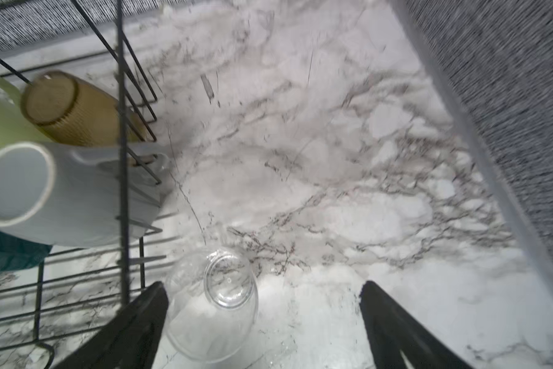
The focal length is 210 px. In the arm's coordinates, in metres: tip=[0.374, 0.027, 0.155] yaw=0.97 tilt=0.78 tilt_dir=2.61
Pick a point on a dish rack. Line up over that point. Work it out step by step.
Dish rack: pixel (40, 341)
Where the gripper would land: (268, 267)
Offset right in the picture ≈ -0.248 m
Offset up in the picture ≈ -0.070 m
Picture right, in the arm's axes = (cos(yaw), sin(yaw)) = (cos(0.97), sin(0.97)) = (0.565, 0.825)
Picture up, in the arm's axes = (-sin(yaw), cos(yaw)) = (-0.825, 0.565)
Move = offset right × picture right + offset up × picture up = -0.248 × (0.565, 0.825) + (-0.070) × (-0.825, 0.565) = (-0.082, -0.244) m
New position = tip + move = (0.374, 0.027) + (-0.082, -0.244) = (0.292, -0.217) m
Length of the move = √((-0.082)² + (-0.244)²) = 0.257 m
Lined up to begin with (within 0.02 m)? 0.257 ≥ 0.02, so no
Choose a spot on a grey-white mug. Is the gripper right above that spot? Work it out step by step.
Grey-white mug: pixel (48, 186)
Where the gripper would land: (268, 267)
Offset right in the picture ≈ -0.132 m
Offset up in the picture ≈ 0.054 m
Picture right, in the arm's axes = (cos(yaw), sin(yaw)) = (cos(0.97), sin(0.97)) = (0.565, 0.825)
Picture up, in the arm's axes = (-sin(yaw), cos(yaw)) = (-0.825, 0.565)
Move = offset right × picture right + offset up × picture up = -0.132 × (0.565, 0.825) + 0.054 × (-0.825, 0.565) = (-0.119, -0.078) m
New position = tip + move = (0.374, 0.027) + (-0.119, -0.078) = (0.255, -0.051) m
Length of the move = √((-0.119)² + (-0.078)²) = 0.142 m
Lined up (within 0.02 m)? 0.142 ≥ 0.02, so no
